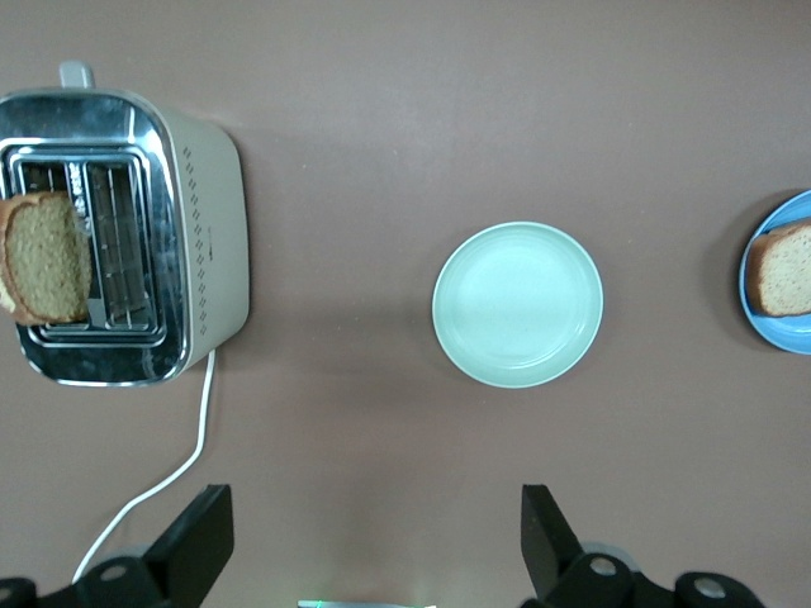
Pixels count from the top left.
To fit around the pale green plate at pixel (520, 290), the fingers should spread 8 inches.
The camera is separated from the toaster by 15 inches.
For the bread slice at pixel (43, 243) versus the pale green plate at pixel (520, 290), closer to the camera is the bread slice.
